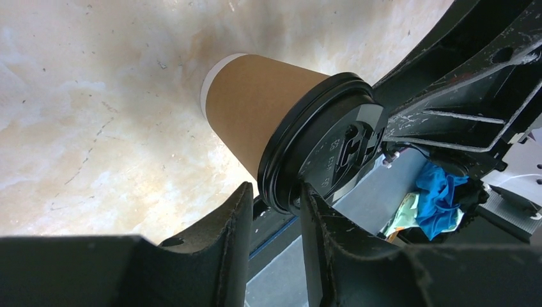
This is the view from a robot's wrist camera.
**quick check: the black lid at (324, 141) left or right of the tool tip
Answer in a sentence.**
To line up with the black lid at (324, 141), the gripper must shift right.

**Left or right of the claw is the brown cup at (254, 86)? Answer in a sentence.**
To grasp the brown cup at (254, 86), the jaws have to slide left.

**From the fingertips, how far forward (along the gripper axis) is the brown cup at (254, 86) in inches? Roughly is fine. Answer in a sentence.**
The gripper's remaining advance to be level with the brown cup at (254, 86) is 2 inches.

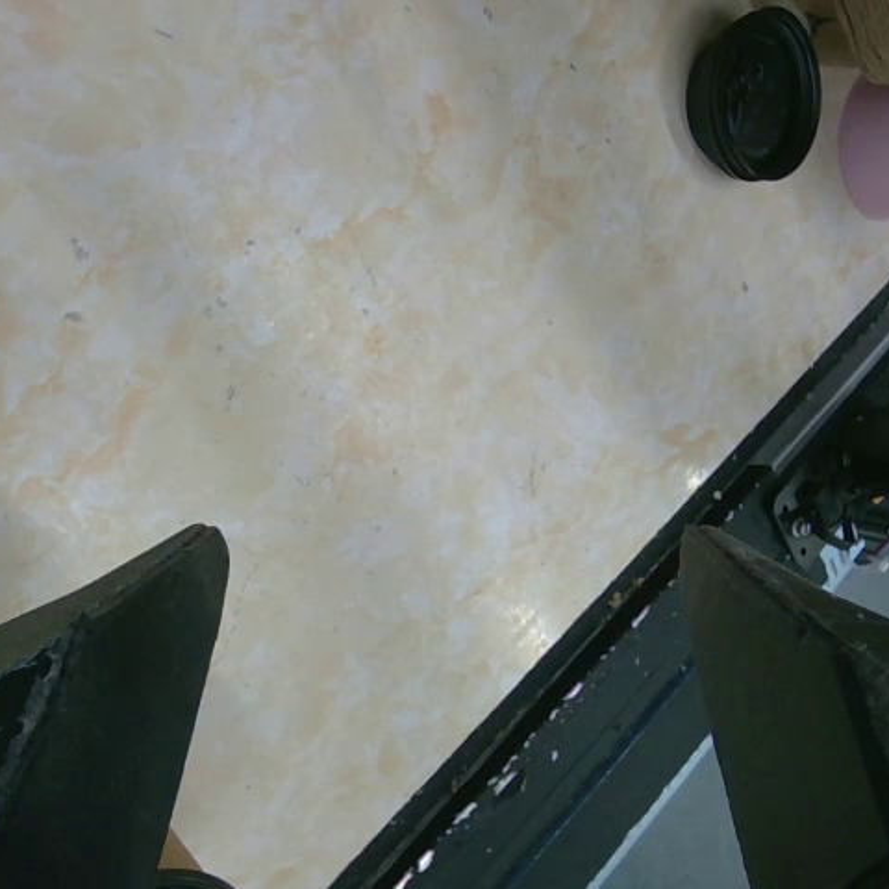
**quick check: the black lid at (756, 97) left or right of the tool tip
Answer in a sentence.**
To line up with the black lid at (756, 97), the gripper must shift right.

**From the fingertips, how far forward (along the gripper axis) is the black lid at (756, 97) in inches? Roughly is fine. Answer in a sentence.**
The gripper's remaining advance to be level with the black lid at (756, 97) is 15 inches.

